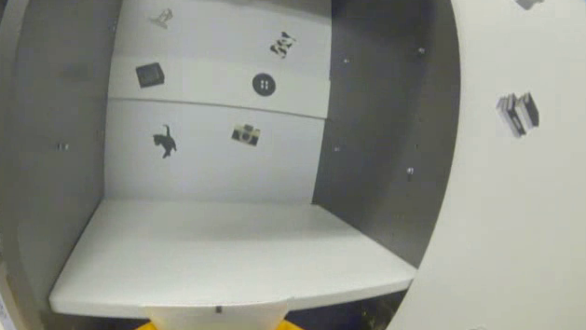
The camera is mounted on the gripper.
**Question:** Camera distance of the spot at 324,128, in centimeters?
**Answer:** Roughly 52.6 cm.

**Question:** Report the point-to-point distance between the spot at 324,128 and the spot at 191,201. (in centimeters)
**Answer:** Roughly 26.4 cm.

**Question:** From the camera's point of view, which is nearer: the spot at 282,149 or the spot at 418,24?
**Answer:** The spot at 418,24.

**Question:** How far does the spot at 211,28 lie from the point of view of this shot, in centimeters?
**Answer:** Roughly 41.4 cm.

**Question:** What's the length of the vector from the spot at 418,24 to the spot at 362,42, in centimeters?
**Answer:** Roughly 12.6 cm.

